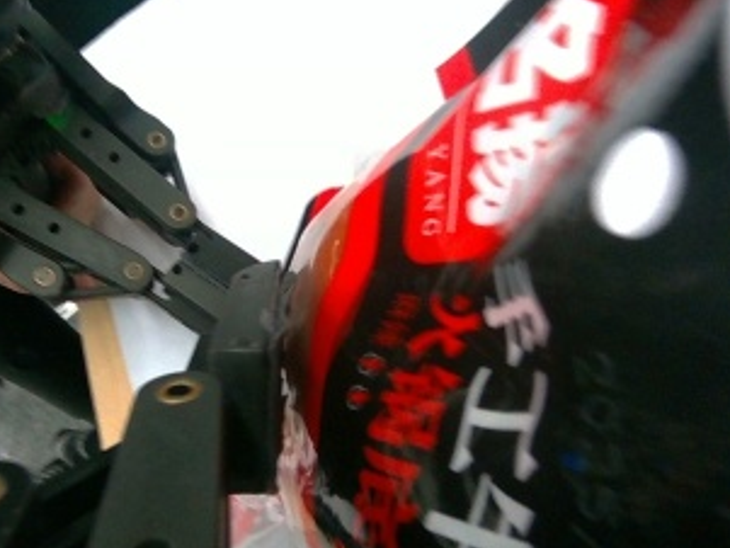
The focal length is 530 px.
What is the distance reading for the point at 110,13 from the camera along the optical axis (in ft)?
1.066

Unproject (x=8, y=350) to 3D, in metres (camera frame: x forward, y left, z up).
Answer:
(0.354, 0.257, -0.055)

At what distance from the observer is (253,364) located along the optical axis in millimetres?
76

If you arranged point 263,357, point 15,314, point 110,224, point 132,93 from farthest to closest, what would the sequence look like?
1. point 15,314
2. point 132,93
3. point 110,224
4. point 263,357

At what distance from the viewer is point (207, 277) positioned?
0.147 m

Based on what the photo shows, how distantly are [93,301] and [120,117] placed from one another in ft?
0.302

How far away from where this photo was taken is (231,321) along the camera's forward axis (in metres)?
0.085

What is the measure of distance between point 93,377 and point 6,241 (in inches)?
3.22

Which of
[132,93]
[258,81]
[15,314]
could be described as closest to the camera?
[258,81]

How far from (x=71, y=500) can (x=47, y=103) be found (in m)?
0.124

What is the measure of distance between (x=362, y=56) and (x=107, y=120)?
0.346 feet

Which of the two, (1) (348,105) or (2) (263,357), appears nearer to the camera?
(2) (263,357)

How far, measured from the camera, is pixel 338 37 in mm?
223

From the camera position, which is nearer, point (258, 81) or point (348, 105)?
point (348, 105)

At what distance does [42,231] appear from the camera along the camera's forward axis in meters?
0.134

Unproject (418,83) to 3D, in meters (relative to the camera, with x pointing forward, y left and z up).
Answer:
(0.194, -0.019, 0.069)

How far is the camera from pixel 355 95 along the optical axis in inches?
8.00

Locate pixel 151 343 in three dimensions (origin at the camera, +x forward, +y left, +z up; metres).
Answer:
(0.187, 0.079, -0.025)

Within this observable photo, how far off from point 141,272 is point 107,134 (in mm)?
44

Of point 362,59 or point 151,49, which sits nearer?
point 362,59

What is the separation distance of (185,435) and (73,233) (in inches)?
3.95

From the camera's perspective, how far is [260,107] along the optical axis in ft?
0.727

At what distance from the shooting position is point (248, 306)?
9.0cm
